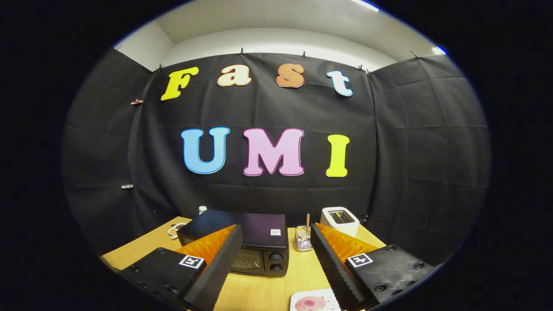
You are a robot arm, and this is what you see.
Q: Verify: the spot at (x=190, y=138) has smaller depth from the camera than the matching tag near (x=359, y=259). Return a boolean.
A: False
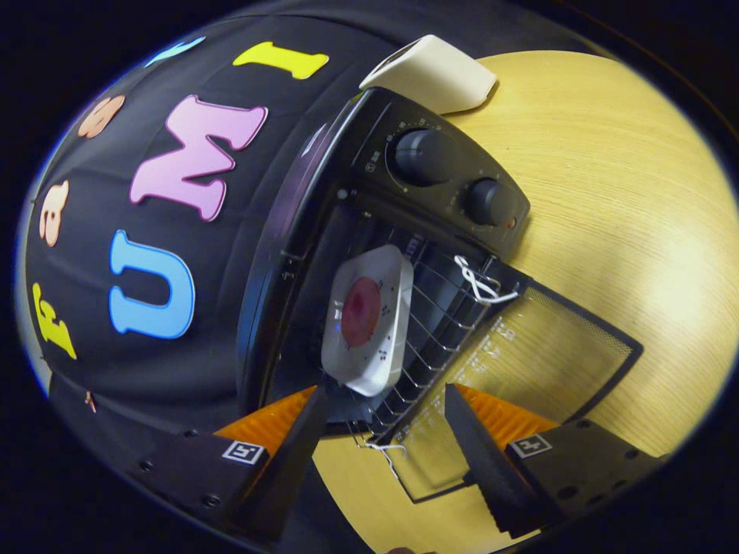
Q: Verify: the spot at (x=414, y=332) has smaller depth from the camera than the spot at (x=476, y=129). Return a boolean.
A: True
